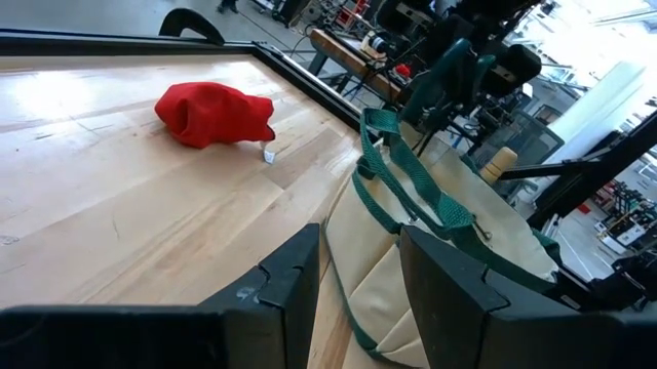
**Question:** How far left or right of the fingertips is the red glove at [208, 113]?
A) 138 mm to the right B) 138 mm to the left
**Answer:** B)

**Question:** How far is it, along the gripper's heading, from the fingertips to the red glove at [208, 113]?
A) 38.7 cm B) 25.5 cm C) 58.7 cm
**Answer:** B)

